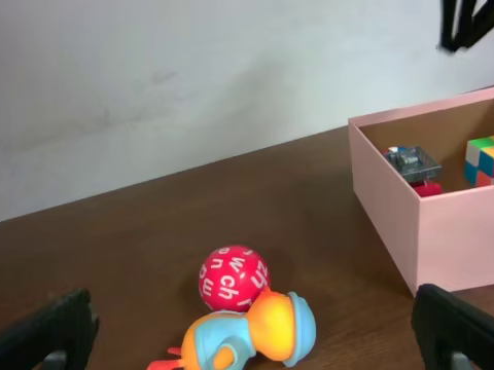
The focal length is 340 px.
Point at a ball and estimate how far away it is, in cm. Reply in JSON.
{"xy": [234, 278], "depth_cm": 28.7}
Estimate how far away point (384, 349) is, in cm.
25.3
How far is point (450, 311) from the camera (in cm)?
7.8
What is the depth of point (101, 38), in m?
0.520
